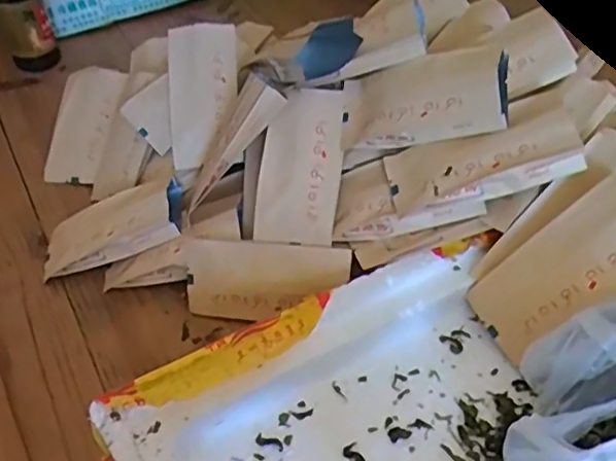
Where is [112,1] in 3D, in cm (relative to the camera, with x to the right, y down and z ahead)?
(-21.9, -25.7, 70.7)

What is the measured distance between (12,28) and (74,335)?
0.402m

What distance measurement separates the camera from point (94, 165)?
536mm

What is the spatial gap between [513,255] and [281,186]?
15.1 centimetres

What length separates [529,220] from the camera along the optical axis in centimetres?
37.0

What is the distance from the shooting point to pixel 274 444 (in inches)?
13.22

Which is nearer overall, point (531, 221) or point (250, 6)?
point (531, 221)

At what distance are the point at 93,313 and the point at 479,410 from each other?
25.5 centimetres

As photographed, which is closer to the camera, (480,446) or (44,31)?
(480,446)

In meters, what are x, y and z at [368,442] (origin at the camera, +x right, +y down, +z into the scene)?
(0.032, 0.113, 0.335)

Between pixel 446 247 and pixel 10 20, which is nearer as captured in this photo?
pixel 446 247

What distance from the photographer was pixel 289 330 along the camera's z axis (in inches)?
13.69

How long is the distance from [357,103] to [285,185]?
7.5 cm

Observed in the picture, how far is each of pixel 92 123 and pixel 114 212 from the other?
12.8 centimetres

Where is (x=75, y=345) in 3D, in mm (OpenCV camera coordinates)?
(-151, 75, 410)

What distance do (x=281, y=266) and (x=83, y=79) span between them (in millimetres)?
297

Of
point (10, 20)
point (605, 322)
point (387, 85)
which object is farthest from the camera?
point (10, 20)

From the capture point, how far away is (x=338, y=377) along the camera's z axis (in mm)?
359

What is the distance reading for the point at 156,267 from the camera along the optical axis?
0.431 metres

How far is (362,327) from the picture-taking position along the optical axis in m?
0.366

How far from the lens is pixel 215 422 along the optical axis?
33.5 centimetres

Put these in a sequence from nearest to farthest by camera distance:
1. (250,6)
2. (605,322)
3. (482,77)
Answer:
(605,322) → (482,77) → (250,6)

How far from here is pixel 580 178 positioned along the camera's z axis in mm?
356
